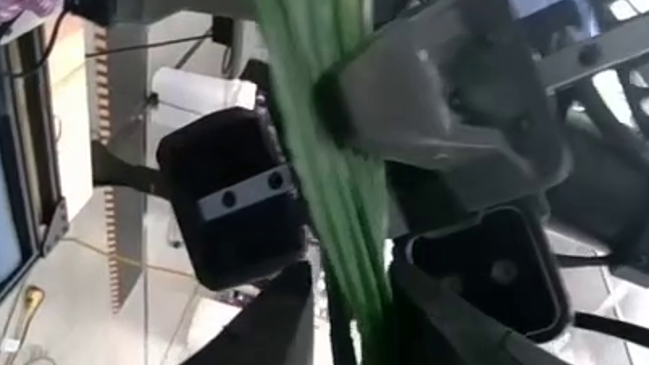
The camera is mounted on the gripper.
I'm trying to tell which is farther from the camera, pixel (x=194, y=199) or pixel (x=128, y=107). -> Pixel (x=128, y=107).
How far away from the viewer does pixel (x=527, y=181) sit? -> ~15.2 centimetres.
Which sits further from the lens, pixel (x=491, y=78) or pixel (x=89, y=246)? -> Pixel (x=89, y=246).
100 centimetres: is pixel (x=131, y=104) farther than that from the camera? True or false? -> True.
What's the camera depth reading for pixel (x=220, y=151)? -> ~19.6 centimetres.
